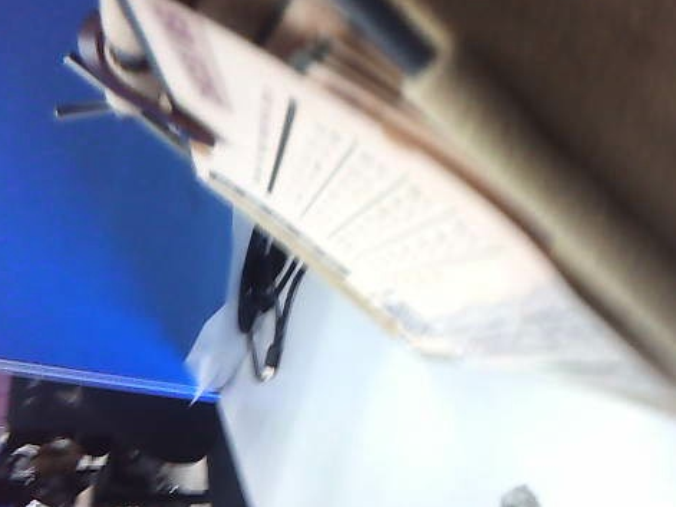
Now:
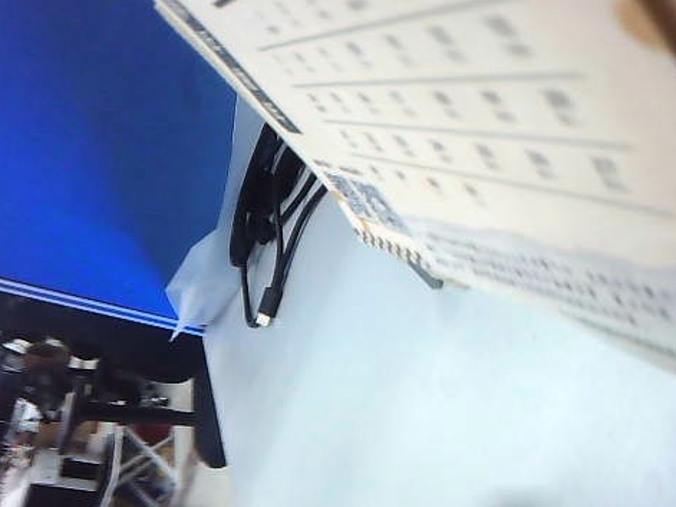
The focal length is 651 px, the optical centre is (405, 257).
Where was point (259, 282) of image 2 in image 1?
[263, 341]
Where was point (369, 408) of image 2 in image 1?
[351, 416]
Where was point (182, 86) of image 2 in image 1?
[188, 193]
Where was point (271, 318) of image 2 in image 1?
[275, 368]
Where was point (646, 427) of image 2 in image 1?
[495, 379]
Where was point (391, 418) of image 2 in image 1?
[365, 418]
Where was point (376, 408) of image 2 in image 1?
[355, 414]
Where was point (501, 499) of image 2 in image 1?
[430, 446]
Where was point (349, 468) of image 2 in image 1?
[341, 462]
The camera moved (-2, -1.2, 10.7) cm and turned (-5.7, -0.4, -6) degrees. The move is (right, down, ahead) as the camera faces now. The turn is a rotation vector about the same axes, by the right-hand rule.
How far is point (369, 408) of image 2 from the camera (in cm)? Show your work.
Match in image 1: (351, 416)
Lens distortion: small
Corrected for the turn = (351, 416) rotated by (5.7, 0.4, 6) degrees = (344, 343)
Disparity in y = 343 − 408 = -65 px
Pixels from centre = 343 − 257 = 86 px
Depth = (focal length × move down − pixels from centre × move ahead) / disparity = (651 × (-1.2) − 86 × 10.7) / (-65) = (-781.2 − 920.2) / (-65) = -1701.4 / (-65) = 26.2 cm
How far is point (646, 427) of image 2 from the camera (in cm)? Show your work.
Match in image 1: (495, 379)
Lens distortion: small
Corrected for the turn = (495, 379) rotated by (5.7, 0.4, 6) degrees = (489, 322)
Disparity in x = 489 − 646 = -157 px
Pixels from centre = 489 − 405 = 84 px
Depth = (focal length × move right − pixels from centre × move ahead) / disparity = (651 × (-2) − 84 × 10.7) / (-157) = (-1302 − 898.8) / (-157) = -2200.8 / (-157) = 14.0 cm
